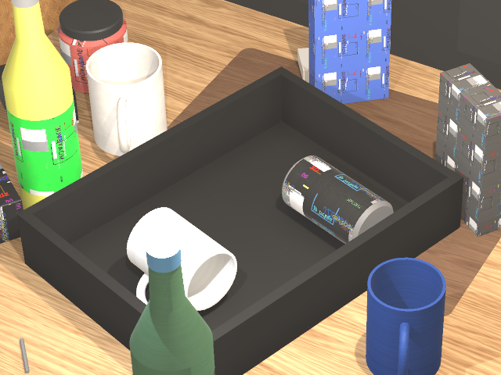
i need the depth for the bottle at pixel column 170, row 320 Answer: roughly 1.40 meters
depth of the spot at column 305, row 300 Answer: roughly 1.68 meters
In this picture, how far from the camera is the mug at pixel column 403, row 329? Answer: roughly 1.58 meters
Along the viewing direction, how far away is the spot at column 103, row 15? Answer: roughly 2.02 meters
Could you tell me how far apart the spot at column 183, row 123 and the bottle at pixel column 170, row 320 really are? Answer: roughly 0.51 meters
